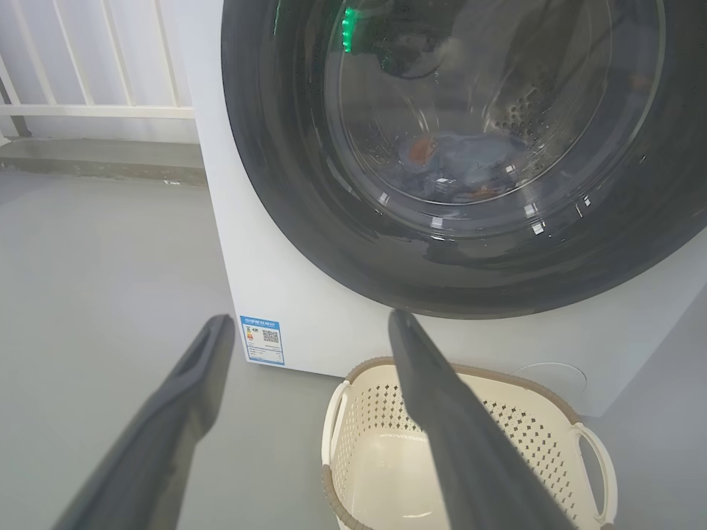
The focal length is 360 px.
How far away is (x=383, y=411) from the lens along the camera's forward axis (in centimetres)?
55.5

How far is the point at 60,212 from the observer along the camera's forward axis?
103.0cm

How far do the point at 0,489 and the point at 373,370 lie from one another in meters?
0.55

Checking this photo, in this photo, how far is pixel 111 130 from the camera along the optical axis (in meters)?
1.21

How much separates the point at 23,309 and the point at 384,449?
0.80m

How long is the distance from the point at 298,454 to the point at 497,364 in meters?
0.33

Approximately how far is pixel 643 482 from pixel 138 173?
4.741ft

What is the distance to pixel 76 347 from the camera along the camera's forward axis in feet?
2.08

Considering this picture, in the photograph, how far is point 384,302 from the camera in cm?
49.1

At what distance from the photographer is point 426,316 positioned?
18.82 inches

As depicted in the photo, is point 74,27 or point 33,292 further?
point 74,27

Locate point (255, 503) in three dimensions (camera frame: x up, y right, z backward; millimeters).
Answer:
(-326, -133, -456)

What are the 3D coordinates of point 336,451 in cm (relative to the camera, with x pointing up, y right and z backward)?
(-22.7, -2.0, -42.1)

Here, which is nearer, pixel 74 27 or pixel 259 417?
pixel 259 417

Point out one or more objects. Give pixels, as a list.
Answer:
- clothes [454, 165]
- washing machine [224, 221]

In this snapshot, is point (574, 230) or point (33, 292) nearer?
point (574, 230)

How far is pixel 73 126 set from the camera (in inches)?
47.55

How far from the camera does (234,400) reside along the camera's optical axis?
1.936 feet
